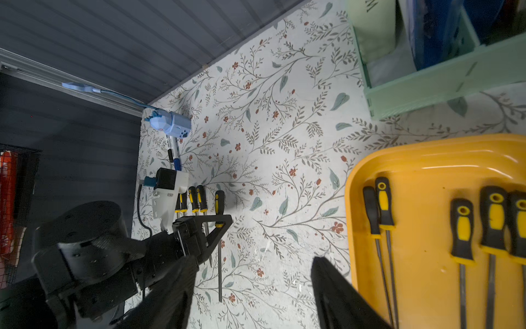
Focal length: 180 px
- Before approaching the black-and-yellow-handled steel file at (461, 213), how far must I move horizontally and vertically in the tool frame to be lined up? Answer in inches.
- Right: 8.5 inches, down: 1.8 inches.
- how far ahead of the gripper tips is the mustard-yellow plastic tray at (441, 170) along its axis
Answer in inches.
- 5.1 inches.
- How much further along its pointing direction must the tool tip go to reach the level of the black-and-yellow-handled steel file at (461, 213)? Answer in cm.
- 9.0 centimeters.
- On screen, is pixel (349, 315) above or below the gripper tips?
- Below.
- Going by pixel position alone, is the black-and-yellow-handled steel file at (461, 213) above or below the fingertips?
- Above.
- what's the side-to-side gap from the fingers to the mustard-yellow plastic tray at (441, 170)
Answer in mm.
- Right: 219 millimeters.
